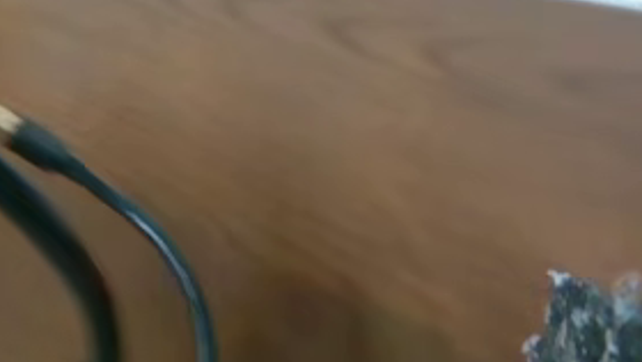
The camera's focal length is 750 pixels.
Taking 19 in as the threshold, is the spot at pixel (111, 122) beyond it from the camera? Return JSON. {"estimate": true}
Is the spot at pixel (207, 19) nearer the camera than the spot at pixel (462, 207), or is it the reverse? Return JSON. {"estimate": "spot at pixel (462, 207)"}
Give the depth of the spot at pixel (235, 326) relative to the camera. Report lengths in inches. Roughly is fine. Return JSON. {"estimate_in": 19}
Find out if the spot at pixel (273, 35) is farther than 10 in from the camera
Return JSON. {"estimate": true}
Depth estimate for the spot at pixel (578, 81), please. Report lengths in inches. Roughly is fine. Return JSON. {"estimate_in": 24}
